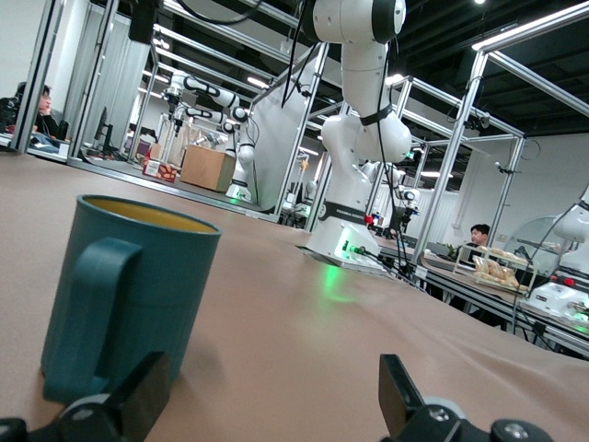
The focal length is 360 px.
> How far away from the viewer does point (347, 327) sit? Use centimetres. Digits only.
42.7
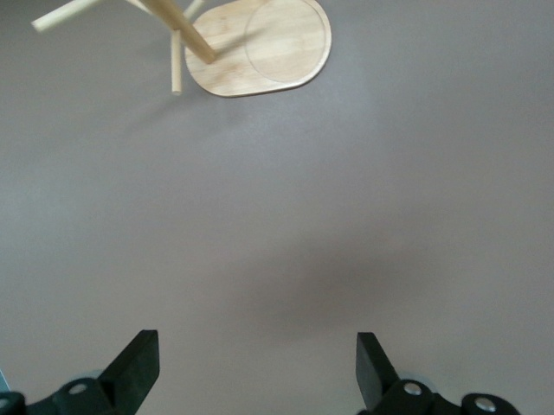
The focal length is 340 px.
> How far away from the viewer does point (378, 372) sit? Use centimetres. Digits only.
11.6
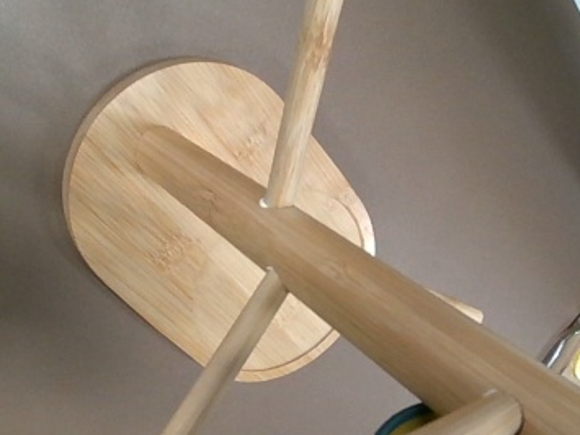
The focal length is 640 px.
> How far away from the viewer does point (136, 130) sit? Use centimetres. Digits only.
29.3
